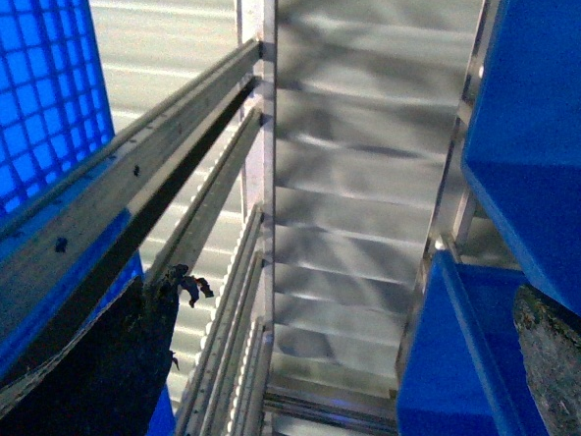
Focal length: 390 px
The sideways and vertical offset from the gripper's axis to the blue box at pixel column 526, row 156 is 0.218 m right and 0.093 m down.
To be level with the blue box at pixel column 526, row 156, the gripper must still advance 0.309 m.
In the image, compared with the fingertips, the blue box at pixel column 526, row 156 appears higher.
